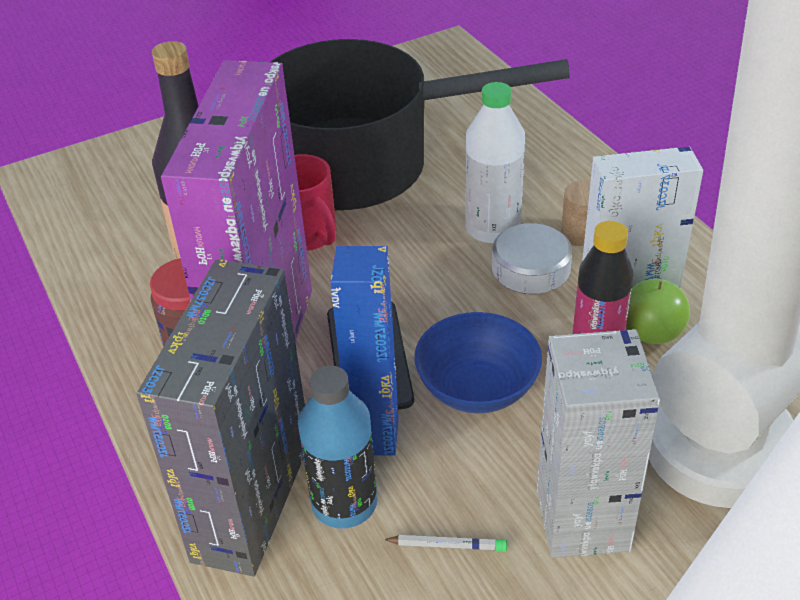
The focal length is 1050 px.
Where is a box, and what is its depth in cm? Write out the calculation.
Location: (647, 207)
Edges: (588, 209), (693, 220)
Size in pixels = sqrt((693 - 588)**2 + (220 - 209)**2) = 106 px
Physical size ~ 10.1 cm
Depth = focal length * physical size / size in pixels = 1050 * 10.1 / 106 = 100.0 cm
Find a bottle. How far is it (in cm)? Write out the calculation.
Location: (337, 451)
Edges: (302, 451), (372, 443)
Size in pixels = sqrt((372 - 302)**2 + (451 - 443)**2) = 70 px
Physical size ~ 5.8 cm
Depth = focal length * physical size / size in pixels = 1050 * 5.8 / 70 = 87.0 cm
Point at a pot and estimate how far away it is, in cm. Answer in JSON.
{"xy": [370, 95], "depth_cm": 134.4}
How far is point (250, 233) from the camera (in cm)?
88.6
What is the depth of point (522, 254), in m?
1.110
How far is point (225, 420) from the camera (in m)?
0.756
